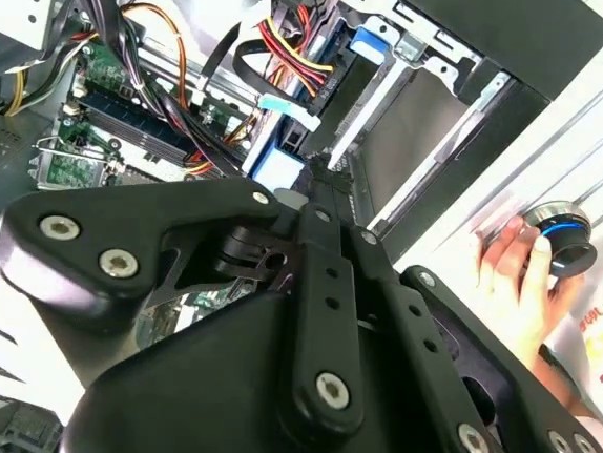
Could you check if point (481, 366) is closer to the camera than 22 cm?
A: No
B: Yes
B: Yes

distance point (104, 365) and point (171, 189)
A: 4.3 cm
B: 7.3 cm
A: 4.3 cm

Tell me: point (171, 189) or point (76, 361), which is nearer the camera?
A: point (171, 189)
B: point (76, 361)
B: point (76, 361)

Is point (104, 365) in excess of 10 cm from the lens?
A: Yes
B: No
B: No

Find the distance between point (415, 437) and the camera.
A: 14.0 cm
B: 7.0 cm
B: 7.0 cm

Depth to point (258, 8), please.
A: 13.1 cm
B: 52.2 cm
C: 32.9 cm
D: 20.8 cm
D: 20.8 cm

